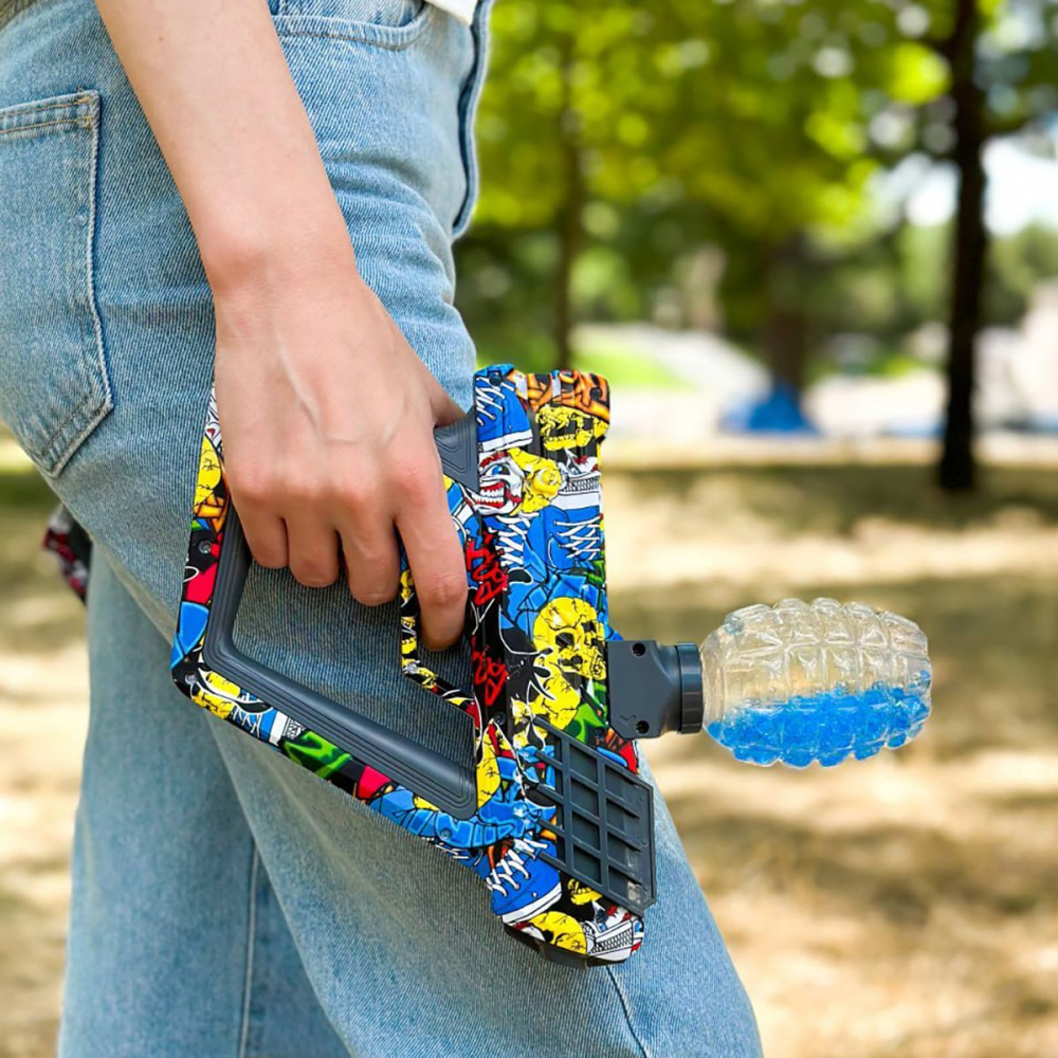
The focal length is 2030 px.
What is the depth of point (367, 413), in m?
0.884
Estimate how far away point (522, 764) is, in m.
0.905
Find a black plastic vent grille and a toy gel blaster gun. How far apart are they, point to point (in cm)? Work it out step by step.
Black plastic vent grille: pixel (602, 822), depth ~ 90.9 cm
Toy gel blaster gun: pixel (548, 677), depth ~ 91.5 cm
Gap in the image plane ~ 6.9 cm
Depth gap = 91.5 - 90.9 = 0.6 cm
Total distance = sqrt(gap in the image plane**2 + depth gap**2) = sqrt(6.9**2 + 0.6**2) = 6.9 cm
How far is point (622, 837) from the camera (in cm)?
91.3
